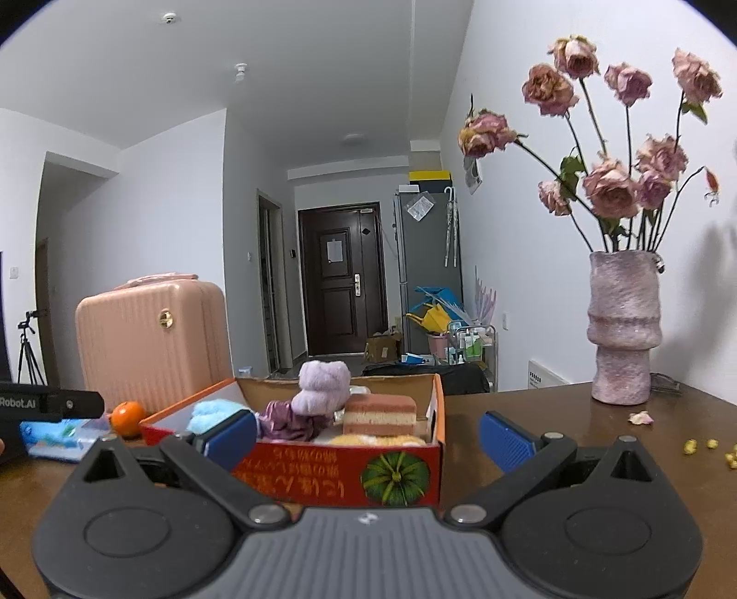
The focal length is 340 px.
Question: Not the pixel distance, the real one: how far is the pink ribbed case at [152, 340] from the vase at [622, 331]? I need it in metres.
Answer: approximately 0.727 m

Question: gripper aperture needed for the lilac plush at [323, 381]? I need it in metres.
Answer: approximately 0.047 m

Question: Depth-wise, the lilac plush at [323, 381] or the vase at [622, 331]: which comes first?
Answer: the lilac plush

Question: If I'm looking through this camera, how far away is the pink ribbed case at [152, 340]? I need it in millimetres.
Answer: approximately 475 mm

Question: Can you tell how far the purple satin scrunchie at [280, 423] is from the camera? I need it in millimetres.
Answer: approximately 352 mm

